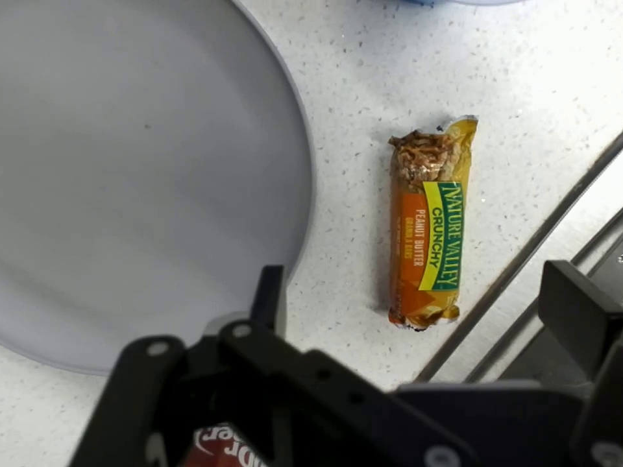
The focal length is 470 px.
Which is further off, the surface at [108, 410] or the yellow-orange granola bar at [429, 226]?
yellow-orange granola bar at [429, 226]
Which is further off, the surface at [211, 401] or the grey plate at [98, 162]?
grey plate at [98, 162]
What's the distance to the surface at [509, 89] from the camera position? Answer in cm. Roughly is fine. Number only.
27
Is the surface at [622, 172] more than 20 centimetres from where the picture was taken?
yes
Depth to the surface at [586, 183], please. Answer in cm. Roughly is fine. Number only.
28
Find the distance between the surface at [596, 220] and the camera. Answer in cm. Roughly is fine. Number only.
29
